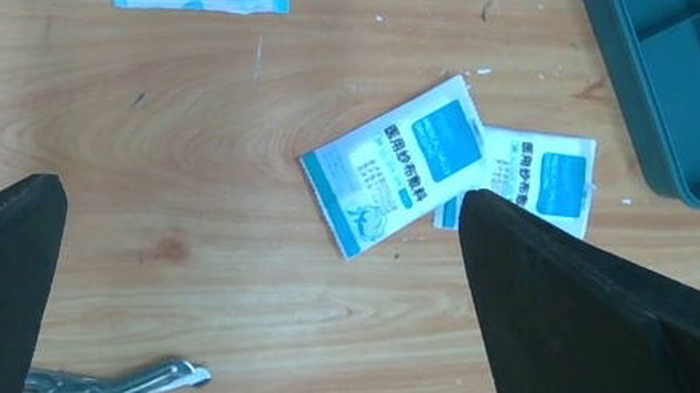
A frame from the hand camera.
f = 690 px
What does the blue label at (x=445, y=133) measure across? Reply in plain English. The blue label at (x=445, y=133): about 32mm.
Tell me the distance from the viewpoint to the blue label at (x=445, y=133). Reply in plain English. About 374mm from the camera.
